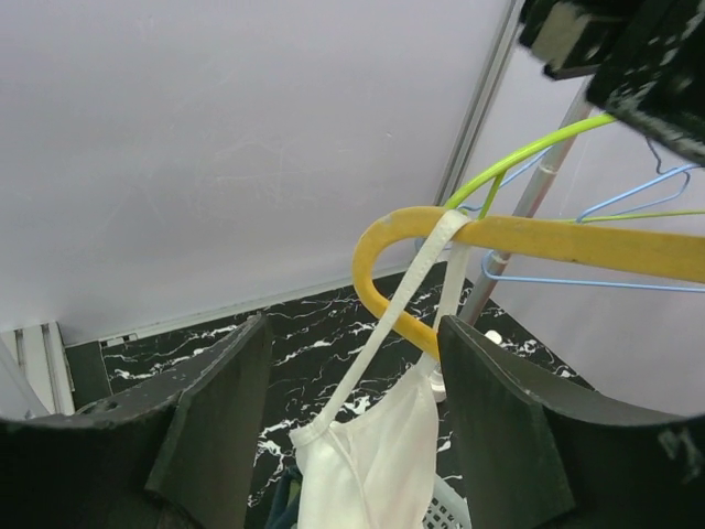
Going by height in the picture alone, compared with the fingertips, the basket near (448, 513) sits lower.
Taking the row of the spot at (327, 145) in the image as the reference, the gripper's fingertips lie below it.
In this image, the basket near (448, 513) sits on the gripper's right.
